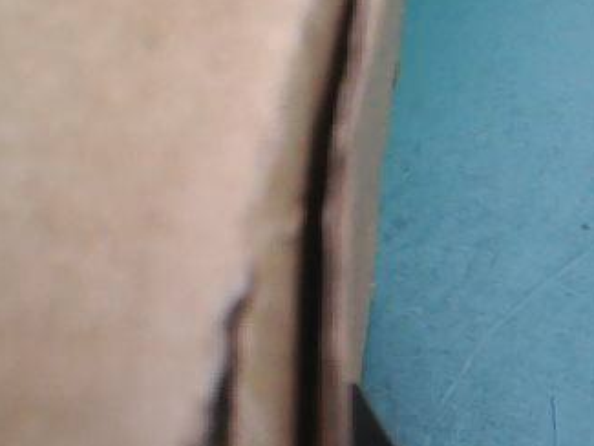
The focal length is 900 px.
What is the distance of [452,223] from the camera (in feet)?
0.873

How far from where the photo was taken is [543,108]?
10.93 inches

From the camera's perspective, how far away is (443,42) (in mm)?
289

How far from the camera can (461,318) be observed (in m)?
0.255

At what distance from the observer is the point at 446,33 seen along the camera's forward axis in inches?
11.43

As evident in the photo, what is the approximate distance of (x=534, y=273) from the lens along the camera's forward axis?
0.259 meters

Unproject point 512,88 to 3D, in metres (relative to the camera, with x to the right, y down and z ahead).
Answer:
(0.067, -0.042, 0.281)

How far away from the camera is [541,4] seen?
0.291 metres

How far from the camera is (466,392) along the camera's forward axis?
0.812ft

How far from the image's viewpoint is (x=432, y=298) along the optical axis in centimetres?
25.8
